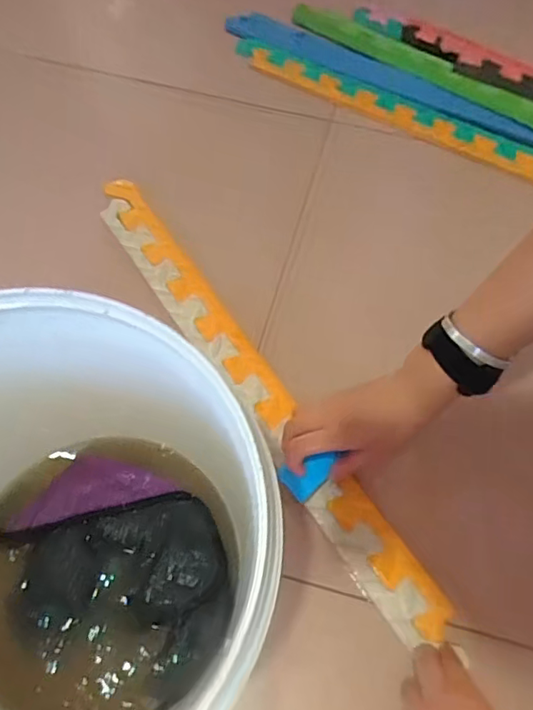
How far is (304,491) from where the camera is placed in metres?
0.498

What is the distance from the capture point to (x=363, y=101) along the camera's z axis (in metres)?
0.773

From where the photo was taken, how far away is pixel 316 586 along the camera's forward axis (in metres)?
0.490

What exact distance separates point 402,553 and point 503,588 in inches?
7.44

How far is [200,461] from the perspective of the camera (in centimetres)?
48.5

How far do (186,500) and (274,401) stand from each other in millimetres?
137

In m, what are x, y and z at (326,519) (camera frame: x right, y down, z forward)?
(0.055, 0.153, 0.510)

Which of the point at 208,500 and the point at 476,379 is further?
the point at 208,500

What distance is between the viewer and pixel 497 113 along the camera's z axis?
2.530 feet

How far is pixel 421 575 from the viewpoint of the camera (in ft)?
1.610

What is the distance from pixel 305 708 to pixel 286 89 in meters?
0.746

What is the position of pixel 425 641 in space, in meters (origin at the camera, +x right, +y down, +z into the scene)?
(0.134, 0.241, 0.463)

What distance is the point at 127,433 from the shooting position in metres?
0.487

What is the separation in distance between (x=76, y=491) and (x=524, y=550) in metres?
0.476

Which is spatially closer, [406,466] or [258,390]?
[258,390]

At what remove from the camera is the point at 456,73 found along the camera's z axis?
0.794 metres

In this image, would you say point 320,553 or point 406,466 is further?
point 406,466

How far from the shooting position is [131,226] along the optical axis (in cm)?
65.7

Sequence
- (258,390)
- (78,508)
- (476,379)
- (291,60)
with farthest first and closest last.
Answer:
(291,60) > (258,390) > (78,508) > (476,379)

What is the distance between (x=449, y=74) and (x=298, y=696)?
2.642 ft

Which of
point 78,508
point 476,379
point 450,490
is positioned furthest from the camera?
point 450,490

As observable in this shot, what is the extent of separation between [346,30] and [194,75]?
0.248 metres

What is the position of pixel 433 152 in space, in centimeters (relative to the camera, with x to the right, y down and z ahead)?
(22.4, -27.2, 73.6)
